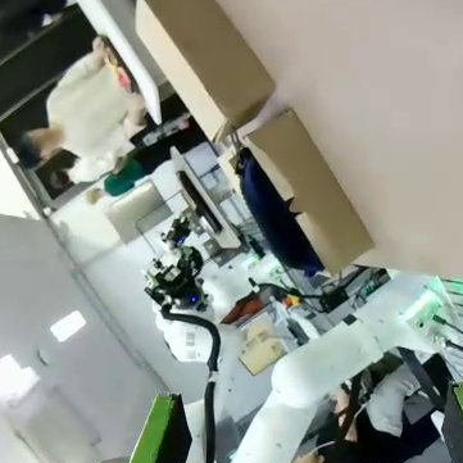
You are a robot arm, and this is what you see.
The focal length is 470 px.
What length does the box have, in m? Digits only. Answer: 0.232
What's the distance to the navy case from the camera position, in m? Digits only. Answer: 0.686
